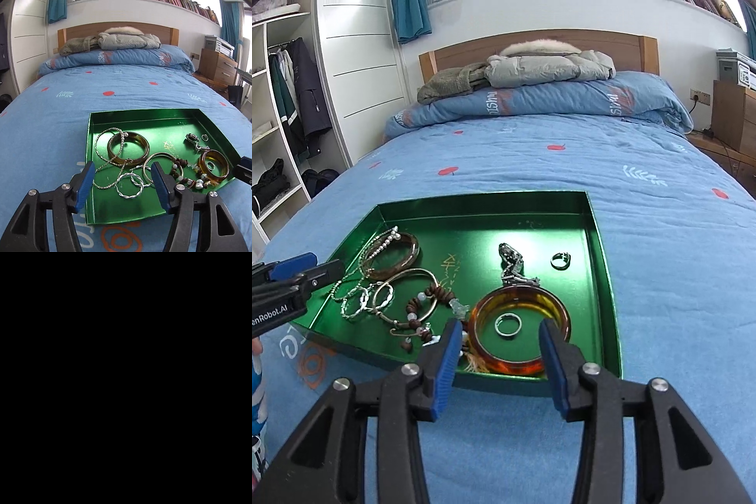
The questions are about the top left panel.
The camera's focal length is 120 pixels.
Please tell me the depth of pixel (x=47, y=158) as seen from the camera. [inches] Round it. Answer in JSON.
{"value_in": 8}
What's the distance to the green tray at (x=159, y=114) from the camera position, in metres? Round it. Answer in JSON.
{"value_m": 0.29}
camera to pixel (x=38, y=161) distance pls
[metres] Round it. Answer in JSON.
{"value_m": 0.18}
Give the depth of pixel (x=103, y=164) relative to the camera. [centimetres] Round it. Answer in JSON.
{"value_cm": 19}
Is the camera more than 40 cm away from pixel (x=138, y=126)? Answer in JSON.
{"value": false}
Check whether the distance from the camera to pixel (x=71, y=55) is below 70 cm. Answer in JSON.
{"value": false}
